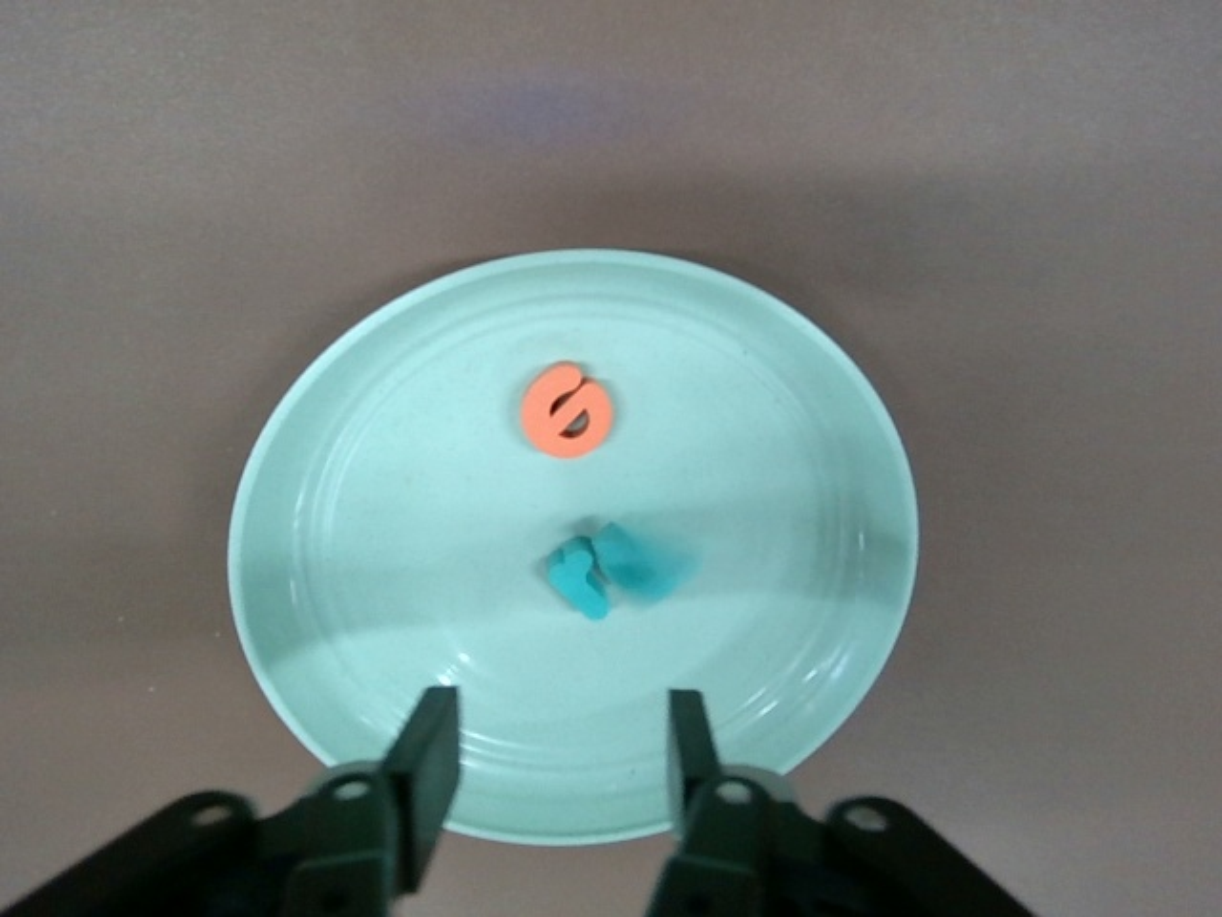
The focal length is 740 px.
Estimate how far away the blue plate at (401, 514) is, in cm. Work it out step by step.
Actual span ≈ 19.3 cm
Opposite edges: (262, 685), (878, 403)
Span in pixels = √((878 − 262)² + (685 − 403)²) = 677 px
Distance from the camera = focal length × actual span ÷ span in pixels = 740 × 19.3 ÷ 677 = 21.1 cm
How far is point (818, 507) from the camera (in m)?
0.230
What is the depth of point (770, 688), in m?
0.252
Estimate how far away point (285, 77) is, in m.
0.180
